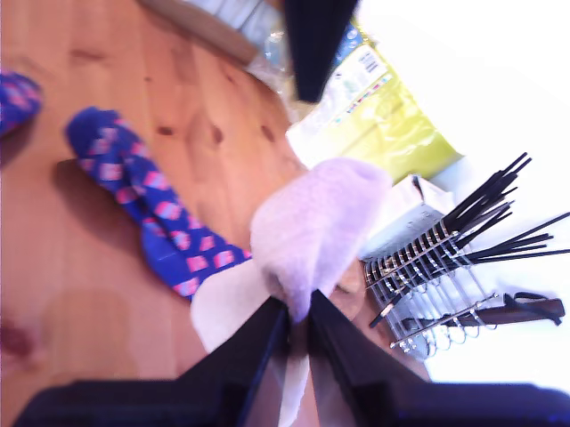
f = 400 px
camera-to-spot at pixel (520, 229) distance: 55.7cm
the sock at pixel (311, 221) camera distance: 12.6cm
camera distance the spot at pixel (58, 213) minus the spot at pixel (269, 254): 22.2cm
line length the spot at pixel (269, 254) to the sock at pixel (311, 221): 1.7cm
the spot at pixel (206, 234) depth from viewpoint: 41.3cm
